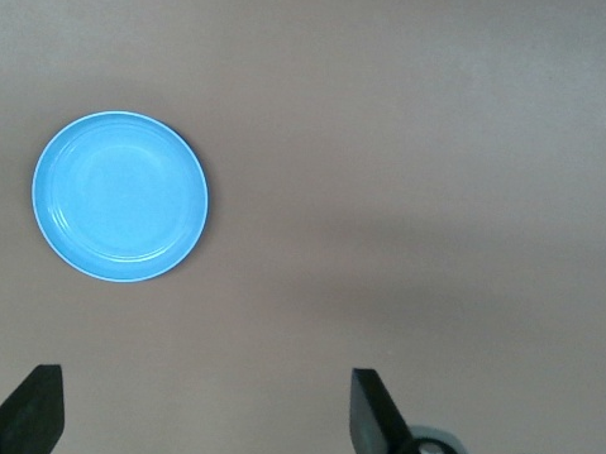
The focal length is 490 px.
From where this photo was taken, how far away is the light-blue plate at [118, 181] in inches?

22.1 inches

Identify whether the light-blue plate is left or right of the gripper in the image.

Left

